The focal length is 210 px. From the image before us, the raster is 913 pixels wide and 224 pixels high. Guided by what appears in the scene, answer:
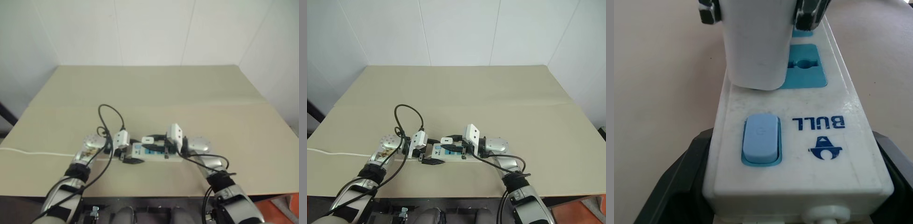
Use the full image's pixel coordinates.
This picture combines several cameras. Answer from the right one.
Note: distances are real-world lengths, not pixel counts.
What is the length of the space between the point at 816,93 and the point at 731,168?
45 millimetres

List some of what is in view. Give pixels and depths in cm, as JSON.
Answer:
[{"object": "power strip", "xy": [800, 147], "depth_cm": 6.9}, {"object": "blue socket panel", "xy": [805, 68], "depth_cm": 9.4}, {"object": "light blue switch", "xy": [760, 139], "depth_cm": 6.8}]

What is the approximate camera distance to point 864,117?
2.99 inches

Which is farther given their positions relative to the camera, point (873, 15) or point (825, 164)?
point (873, 15)

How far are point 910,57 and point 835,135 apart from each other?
13.1 centimetres

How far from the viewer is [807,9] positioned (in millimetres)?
60

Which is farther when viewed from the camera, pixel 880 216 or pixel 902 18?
pixel 902 18

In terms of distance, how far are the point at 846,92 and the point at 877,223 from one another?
1.92 inches

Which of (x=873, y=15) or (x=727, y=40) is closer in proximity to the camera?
(x=727, y=40)

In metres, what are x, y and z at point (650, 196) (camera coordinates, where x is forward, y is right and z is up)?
(0.062, -0.034, -0.026)

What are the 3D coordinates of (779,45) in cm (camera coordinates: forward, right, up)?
(7.3, 0.6, 2.3)

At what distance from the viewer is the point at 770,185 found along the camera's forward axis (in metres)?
0.061

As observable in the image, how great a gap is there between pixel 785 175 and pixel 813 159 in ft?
0.035

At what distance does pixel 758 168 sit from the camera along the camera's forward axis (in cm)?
6.4

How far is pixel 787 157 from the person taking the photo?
6.7 cm

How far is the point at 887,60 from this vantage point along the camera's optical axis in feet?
0.505

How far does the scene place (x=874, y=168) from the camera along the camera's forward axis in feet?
0.204

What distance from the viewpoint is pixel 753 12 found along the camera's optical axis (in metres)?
0.063
